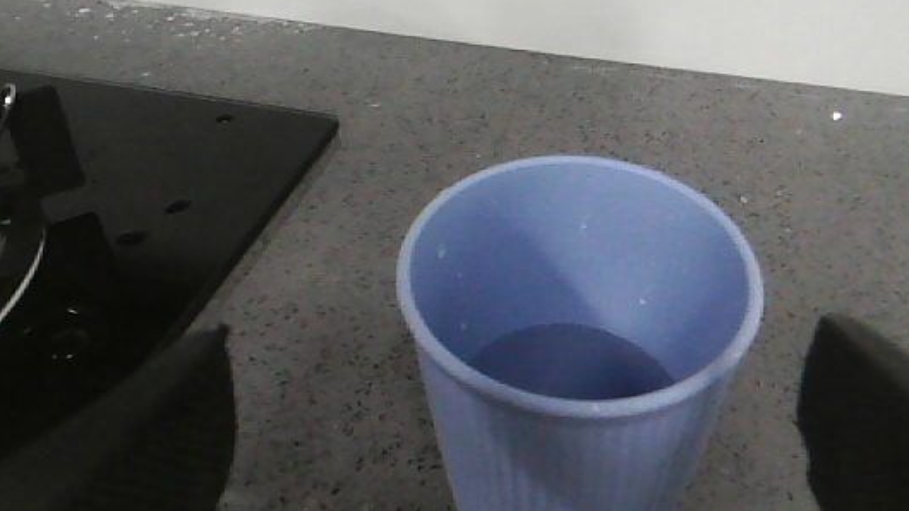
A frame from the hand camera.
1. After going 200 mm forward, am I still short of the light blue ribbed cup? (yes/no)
No.
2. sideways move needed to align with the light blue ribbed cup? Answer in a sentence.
Measured left/right from the fingertips, the light blue ribbed cup sits 7 mm to the right.
